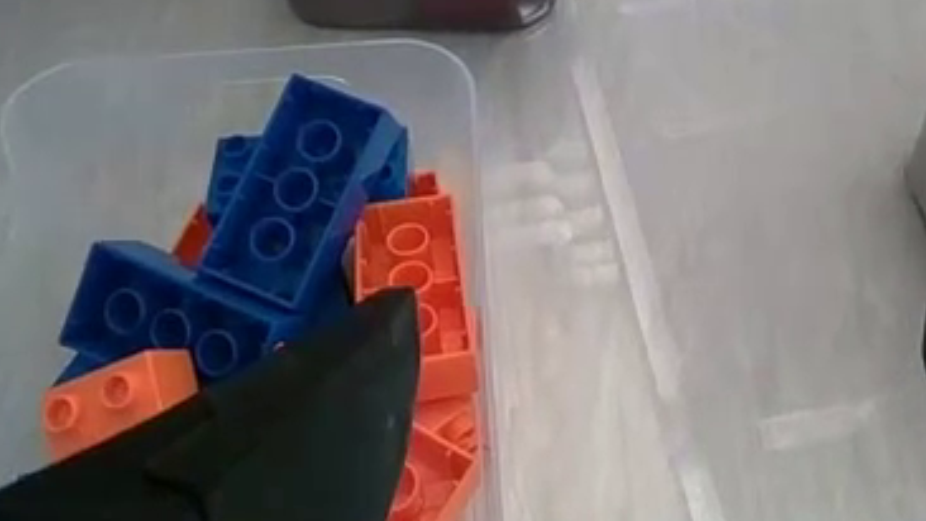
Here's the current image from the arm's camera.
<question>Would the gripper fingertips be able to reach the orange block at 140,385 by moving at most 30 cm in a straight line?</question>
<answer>yep</answer>
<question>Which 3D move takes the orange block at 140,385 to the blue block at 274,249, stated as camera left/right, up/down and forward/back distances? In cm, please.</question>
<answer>right by 2.2 cm, then up by 3.3 cm, then forward by 3.4 cm</answer>
